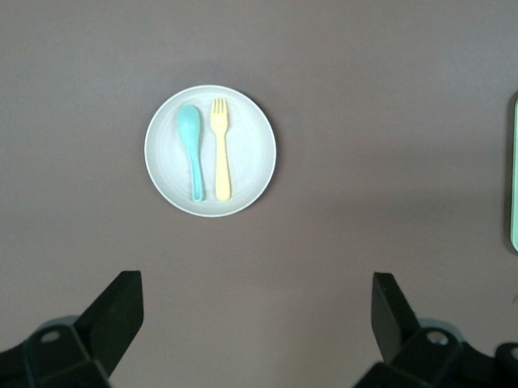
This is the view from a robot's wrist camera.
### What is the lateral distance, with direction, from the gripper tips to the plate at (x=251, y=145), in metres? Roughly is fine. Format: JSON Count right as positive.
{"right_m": -0.04}

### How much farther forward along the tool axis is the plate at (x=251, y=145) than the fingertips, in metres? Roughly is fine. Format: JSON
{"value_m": 0.44}

